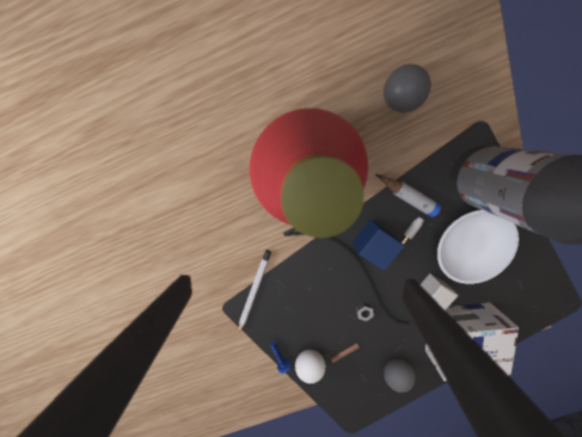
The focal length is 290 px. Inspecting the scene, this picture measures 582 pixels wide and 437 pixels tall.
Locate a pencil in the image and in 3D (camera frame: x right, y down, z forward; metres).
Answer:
[255, 288], at (-0.044, 0.087, 0.356)

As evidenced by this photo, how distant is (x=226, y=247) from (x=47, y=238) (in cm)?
21.1

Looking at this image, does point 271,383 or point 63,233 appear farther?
point 271,383

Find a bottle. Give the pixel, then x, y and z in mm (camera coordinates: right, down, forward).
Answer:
[316,180], at (9, -13, 101)

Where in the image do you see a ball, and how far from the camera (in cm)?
[406,87], 25.8 cm

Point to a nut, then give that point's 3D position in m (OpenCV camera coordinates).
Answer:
[366, 314], at (0.099, 0.127, 0.374)

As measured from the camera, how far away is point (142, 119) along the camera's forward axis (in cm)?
30.2

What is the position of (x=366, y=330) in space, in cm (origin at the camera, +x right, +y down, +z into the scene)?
(10.3, 15.2, 38.7)

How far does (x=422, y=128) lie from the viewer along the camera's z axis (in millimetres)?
308

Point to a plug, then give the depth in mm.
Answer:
[412, 229], 333 mm

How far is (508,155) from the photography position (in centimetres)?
25.8

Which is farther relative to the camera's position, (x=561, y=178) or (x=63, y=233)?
(x=63, y=233)

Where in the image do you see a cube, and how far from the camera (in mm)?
[378, 245], 310 mm

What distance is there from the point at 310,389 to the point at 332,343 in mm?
89

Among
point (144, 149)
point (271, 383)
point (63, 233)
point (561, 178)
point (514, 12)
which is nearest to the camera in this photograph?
point (561, 178)

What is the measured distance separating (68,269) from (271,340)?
0.892ft

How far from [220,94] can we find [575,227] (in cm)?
31.6

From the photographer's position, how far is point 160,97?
0.296m

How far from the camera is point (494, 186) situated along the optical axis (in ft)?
0.836

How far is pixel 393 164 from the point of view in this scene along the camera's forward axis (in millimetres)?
319

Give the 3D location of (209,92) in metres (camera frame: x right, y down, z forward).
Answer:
(-0.083, -0.129, 0.295)

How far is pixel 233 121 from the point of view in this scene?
11.95 inches

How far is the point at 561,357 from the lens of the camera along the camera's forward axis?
1.520 m
